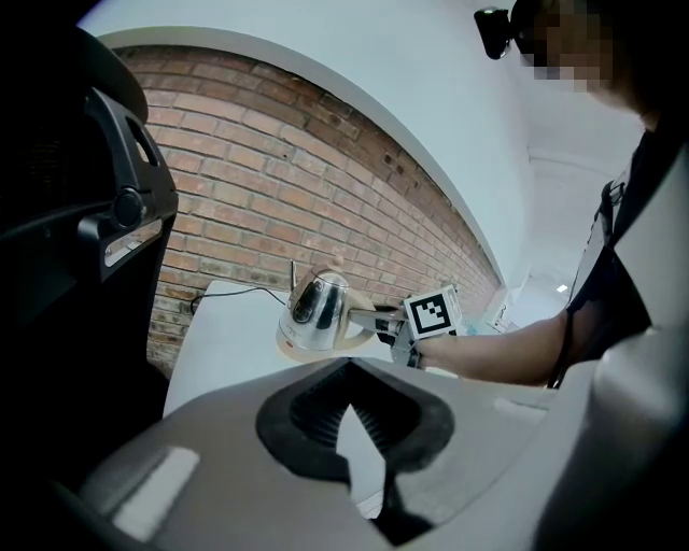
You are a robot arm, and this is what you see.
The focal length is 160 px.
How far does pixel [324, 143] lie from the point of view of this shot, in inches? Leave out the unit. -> 17.7
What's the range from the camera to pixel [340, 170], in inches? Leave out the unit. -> 20.2
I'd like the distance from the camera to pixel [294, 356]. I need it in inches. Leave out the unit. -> 13.1
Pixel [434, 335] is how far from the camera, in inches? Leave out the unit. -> 9.5
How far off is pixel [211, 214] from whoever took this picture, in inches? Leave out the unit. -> 15.2
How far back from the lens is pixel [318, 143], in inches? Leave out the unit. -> 17.4
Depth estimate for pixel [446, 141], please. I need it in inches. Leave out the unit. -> 19.2
